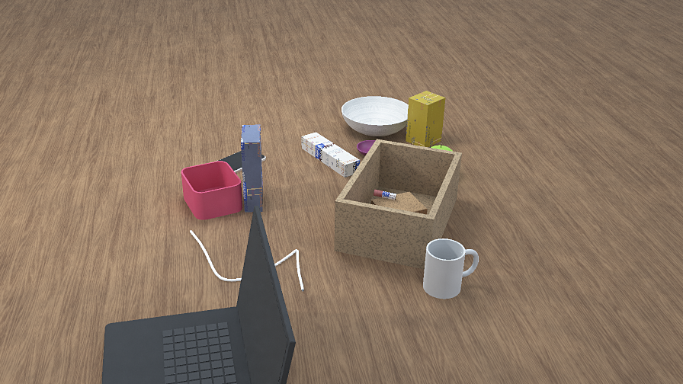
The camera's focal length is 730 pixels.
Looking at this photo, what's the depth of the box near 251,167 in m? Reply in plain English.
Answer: Roughly 1.59 m.
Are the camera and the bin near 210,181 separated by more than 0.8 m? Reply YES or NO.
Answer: YES
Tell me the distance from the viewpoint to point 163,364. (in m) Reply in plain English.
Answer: Close to 1.21 m.
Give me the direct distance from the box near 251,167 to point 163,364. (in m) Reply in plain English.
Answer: About 0.52 m, straight-line.
